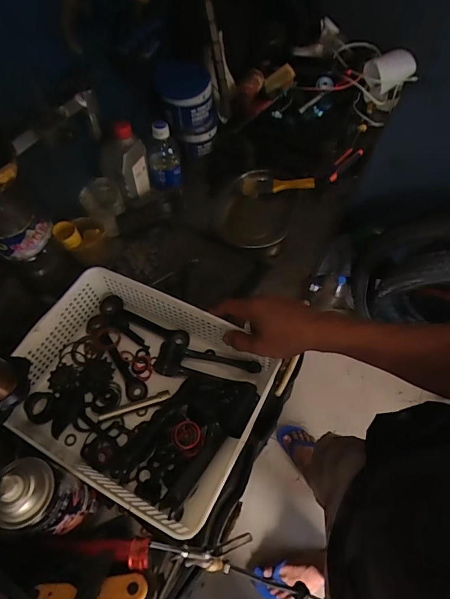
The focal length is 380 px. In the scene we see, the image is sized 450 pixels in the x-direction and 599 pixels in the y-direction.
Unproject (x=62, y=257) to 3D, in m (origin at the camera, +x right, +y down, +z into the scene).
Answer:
(-0.253, -0.066, 0.589)

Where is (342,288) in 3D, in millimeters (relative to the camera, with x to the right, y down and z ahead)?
(442, -43, 1421)

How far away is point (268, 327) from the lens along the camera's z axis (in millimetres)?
463

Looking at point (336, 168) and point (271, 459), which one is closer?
point (336, 168)

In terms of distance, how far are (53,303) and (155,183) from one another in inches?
12.53

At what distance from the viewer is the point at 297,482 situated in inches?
50.56

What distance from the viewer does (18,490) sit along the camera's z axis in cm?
35.1

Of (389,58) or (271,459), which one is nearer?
(389,58)

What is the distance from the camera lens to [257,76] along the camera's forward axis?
0.902 m

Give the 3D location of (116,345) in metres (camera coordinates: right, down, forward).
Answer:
(-0.168, 0.071, 0.585)

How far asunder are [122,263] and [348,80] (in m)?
0.740

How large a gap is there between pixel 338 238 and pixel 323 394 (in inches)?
22.07

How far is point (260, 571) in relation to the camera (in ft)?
3.740

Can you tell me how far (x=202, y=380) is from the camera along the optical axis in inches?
21.23

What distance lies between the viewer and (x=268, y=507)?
123.1 cm

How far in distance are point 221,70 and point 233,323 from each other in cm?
59.7

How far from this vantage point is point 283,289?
0.692m

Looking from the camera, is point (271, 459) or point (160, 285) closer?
point (160, 285)

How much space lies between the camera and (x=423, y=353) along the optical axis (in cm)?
41.8

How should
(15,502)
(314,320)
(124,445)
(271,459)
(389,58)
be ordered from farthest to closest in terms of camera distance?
(271,459)
(389,58)
(124,445)
(314,320)
(15,502)

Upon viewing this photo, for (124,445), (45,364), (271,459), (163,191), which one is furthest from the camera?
(271,459)

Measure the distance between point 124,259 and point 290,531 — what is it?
3.384 feet

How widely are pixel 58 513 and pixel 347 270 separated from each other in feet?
4.274
